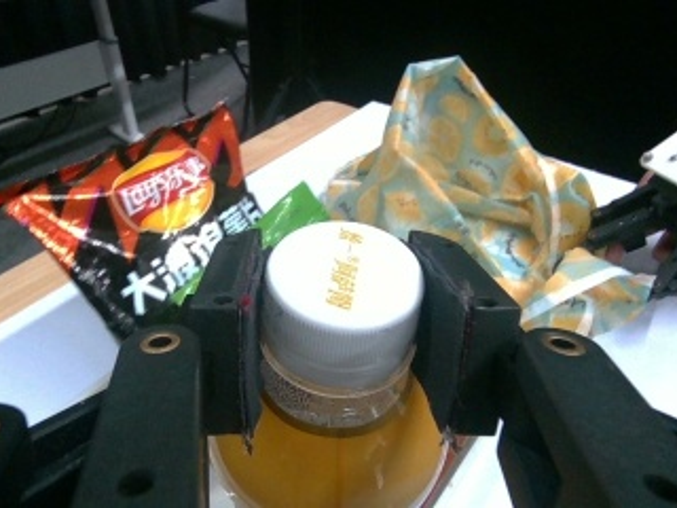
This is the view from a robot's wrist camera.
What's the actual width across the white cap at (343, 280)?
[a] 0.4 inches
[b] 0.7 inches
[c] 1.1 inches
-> c
